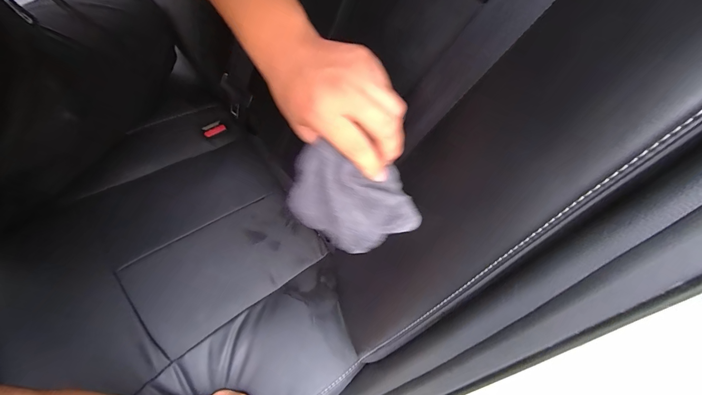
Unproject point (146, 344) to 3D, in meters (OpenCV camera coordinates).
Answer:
(-0.287, 0.206, 0.441)

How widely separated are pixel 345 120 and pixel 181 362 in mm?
429

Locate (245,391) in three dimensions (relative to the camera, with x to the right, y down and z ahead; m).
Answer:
(-0.149, 0.274, 0.444)

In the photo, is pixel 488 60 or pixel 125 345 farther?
pixel 125 345

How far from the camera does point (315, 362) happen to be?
0.450 m

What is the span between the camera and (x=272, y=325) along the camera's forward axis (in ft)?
1.569

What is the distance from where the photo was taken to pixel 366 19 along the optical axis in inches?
13.45

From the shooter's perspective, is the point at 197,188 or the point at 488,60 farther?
the point at 197,188

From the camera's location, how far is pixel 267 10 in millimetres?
275

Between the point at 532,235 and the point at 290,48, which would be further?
the point at 290,48

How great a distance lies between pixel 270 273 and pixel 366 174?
12.58 inches

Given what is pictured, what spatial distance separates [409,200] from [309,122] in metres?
0.112

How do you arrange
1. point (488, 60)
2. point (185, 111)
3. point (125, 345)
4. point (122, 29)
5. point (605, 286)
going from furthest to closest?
point (185, 111), point (122, 29), point (125, 345), point (488, 60), point (605, 286)

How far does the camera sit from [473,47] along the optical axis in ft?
0.870

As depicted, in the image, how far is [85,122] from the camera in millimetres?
486

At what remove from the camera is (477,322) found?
0.883ft

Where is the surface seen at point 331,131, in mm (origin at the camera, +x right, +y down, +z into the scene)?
(-16, -54, 255)

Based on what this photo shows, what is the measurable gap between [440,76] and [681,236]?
207 millimetres

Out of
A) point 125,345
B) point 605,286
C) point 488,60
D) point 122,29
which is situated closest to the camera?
point 605,286

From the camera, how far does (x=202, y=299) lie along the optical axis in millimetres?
489

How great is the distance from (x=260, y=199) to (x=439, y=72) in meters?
0.405

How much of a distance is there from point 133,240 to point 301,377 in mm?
346

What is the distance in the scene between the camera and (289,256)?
54.1cm
